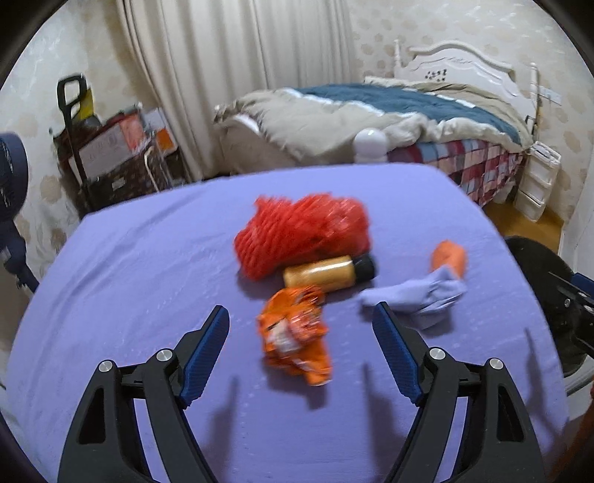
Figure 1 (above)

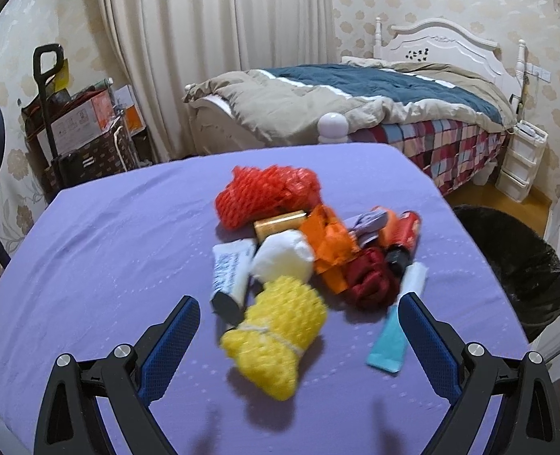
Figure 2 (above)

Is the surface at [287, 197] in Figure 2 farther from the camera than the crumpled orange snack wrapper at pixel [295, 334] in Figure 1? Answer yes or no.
Yes.

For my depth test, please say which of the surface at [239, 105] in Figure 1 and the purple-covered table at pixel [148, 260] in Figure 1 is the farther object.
The surface at [239, 105] in Figure 1.

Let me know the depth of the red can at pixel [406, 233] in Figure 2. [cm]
Approx. 19.7 centimetres.

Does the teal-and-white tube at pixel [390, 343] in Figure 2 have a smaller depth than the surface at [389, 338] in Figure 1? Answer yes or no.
No.

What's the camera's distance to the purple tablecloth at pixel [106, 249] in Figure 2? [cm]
Approx. 25.9 centimetres.

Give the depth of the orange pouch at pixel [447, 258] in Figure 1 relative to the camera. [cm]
Approx. 15.4 centimetres.

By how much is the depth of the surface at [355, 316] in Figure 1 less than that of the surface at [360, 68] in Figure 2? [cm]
128.1 centimetres.

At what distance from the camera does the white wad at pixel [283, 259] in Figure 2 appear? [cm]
Approx. 16.6 centimetres.

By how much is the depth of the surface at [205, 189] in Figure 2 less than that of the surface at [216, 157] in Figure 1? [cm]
140.3 centimetres.

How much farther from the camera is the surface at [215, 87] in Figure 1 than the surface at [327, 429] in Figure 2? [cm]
126.4 centimetres.

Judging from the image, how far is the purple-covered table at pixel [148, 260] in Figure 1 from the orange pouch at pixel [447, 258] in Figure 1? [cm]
Approx. 30.8 centimetres.

